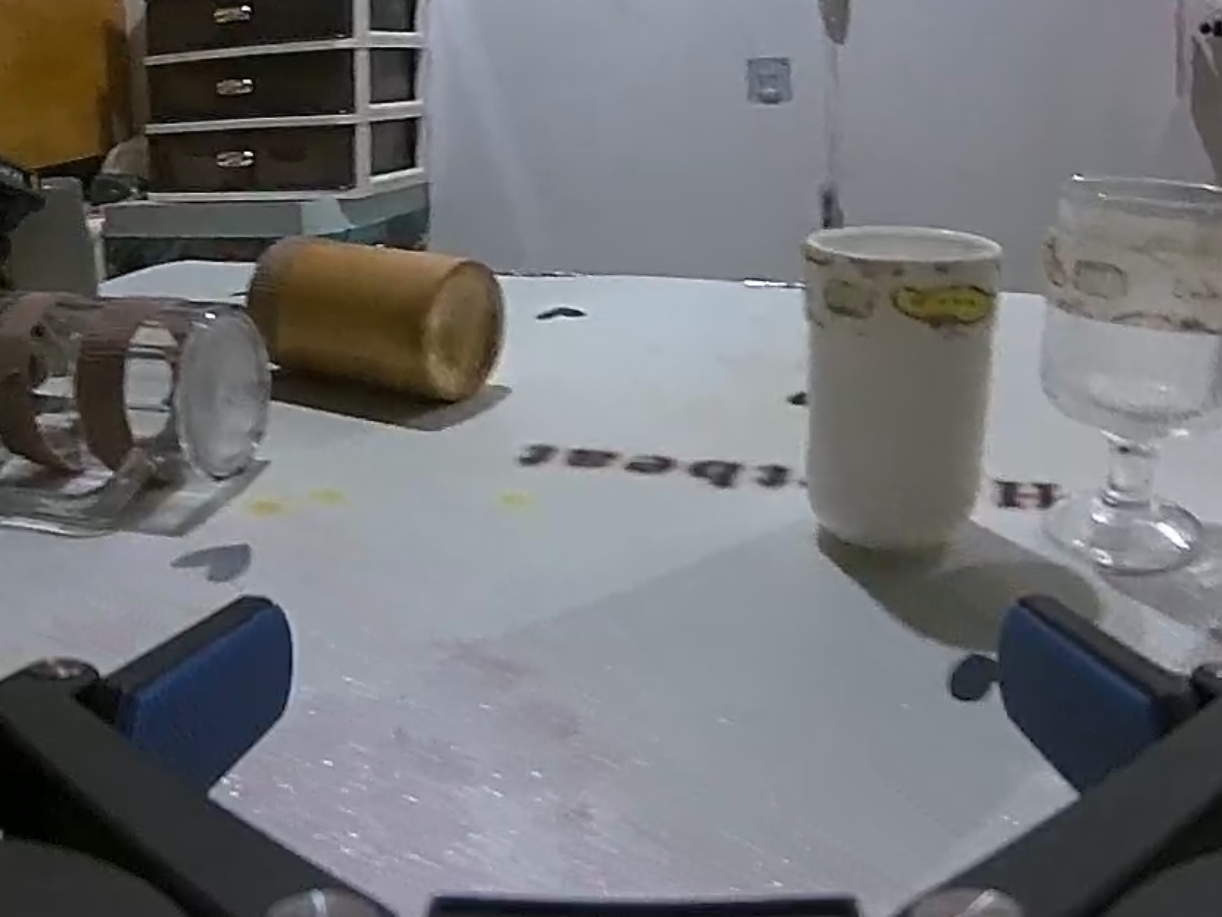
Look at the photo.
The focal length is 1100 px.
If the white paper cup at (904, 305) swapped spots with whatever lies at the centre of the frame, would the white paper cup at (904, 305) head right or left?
left

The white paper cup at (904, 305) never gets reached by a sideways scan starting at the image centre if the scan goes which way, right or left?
left

